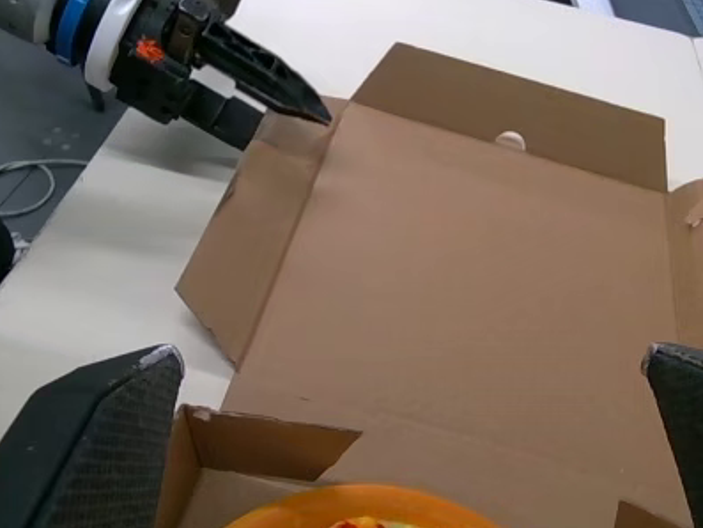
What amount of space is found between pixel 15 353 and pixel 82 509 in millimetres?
253

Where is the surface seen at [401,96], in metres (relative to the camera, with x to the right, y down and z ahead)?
(0.031, -0.103, 0.434)

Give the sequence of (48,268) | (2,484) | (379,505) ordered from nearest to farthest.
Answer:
(2,484)
(379,505)
(48,268)

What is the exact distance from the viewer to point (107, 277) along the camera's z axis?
321 mm

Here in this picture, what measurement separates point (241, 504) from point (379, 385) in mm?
80

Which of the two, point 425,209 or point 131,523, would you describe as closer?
point 131,523

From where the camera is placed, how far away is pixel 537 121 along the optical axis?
0.427m

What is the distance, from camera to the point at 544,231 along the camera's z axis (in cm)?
39.3

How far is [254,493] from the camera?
26.2 centimetres

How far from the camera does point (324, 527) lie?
0.762ft

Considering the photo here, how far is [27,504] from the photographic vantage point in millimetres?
60

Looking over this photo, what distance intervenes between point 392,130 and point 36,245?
0.702 feet

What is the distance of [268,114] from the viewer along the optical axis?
14.90 inches

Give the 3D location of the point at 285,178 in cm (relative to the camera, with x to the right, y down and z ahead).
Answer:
(-3.4, -4.5, 36.7)

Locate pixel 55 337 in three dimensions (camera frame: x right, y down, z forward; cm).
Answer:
(-12.6, 3.1, 29.8)

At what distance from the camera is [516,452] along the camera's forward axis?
0.961ft

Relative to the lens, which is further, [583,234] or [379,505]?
[583,234]

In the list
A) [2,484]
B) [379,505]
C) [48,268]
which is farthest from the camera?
[48,268]

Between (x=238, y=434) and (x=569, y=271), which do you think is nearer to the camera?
(x=238, y=434)

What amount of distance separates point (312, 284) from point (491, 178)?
0.143m

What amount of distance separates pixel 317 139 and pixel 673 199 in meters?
0.223

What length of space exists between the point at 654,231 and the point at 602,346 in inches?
4.16

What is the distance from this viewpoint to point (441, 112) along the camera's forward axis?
435 millimetres
